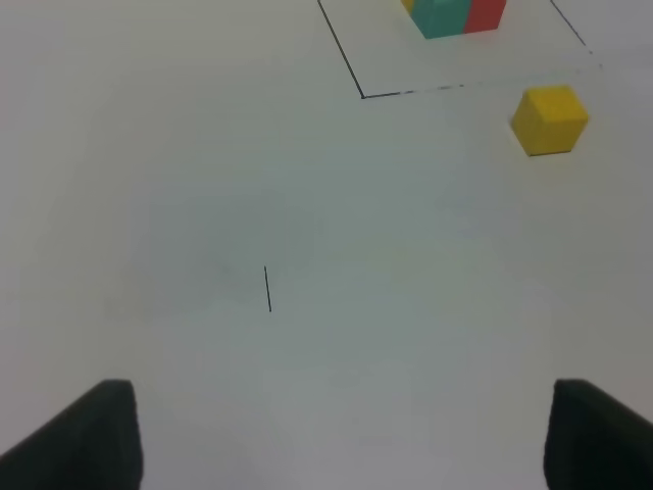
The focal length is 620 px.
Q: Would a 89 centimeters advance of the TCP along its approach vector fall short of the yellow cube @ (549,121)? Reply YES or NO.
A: NO
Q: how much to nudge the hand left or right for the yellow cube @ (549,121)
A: right 17 centimeters
